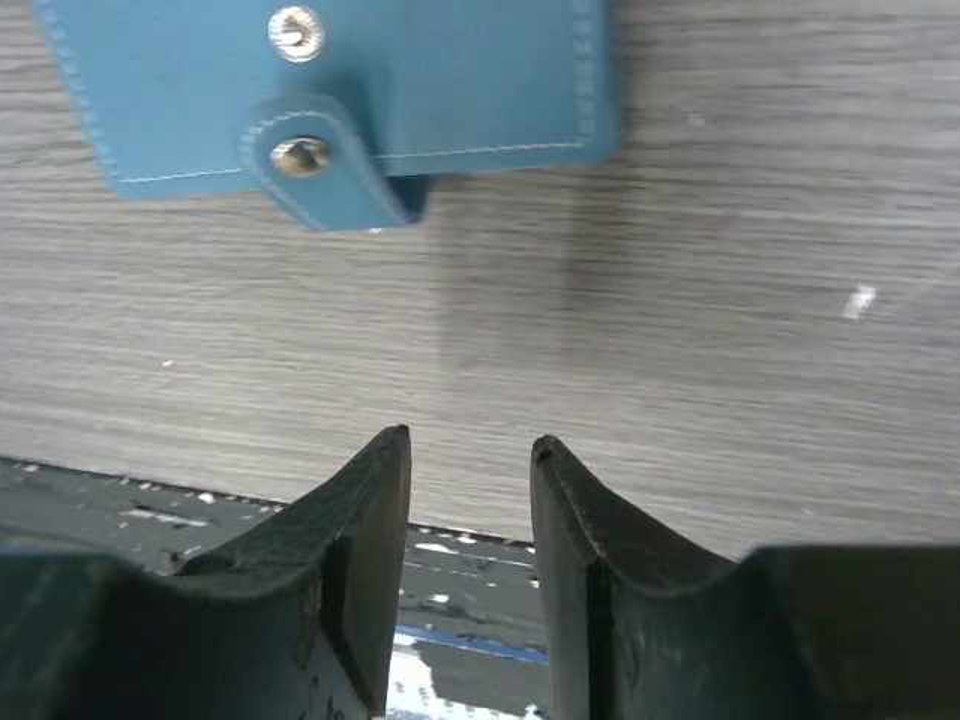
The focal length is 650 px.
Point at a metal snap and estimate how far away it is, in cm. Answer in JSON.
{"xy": [300, 156], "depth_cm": 11.5}
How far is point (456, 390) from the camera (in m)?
0.181
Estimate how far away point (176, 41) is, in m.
0.116
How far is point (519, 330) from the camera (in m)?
0.164
